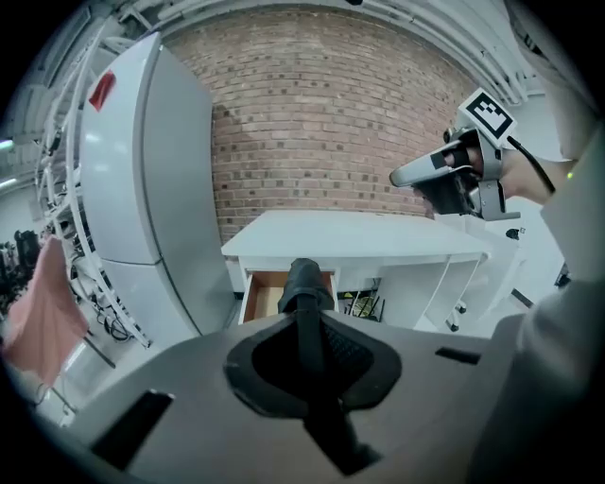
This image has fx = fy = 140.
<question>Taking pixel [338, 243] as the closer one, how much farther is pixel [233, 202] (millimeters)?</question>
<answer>429 millimeters</answer>
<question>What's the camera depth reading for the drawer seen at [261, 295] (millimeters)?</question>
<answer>536 millimeters</answer>
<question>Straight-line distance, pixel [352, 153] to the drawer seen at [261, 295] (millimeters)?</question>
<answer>946 millimeters</answer>
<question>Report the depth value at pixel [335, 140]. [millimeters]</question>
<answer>766 millimeters</answer>
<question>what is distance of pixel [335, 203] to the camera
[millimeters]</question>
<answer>923 millimeters</answer>
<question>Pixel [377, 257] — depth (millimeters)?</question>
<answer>423 millimeters</answer>
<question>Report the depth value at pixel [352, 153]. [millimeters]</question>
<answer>801 millimeters</answer>
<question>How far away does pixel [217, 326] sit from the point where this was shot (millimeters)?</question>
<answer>791 millimeters</answer>
